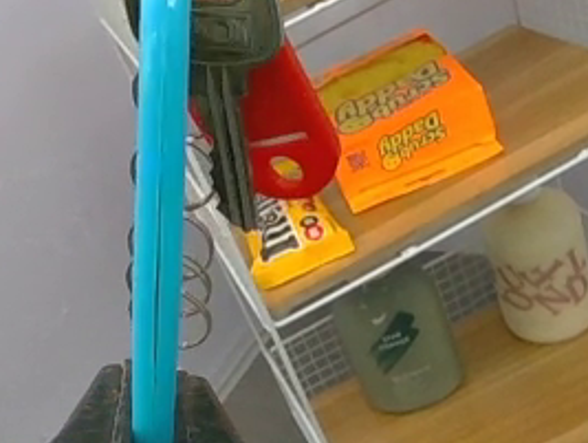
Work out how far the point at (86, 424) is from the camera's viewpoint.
11.2 cm
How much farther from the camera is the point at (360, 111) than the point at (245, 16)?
46.8 cm
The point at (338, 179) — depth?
58.0 cm
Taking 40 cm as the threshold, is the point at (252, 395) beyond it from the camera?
yes
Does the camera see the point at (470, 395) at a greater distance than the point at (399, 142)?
yes
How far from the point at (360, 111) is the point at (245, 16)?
47.3 cm
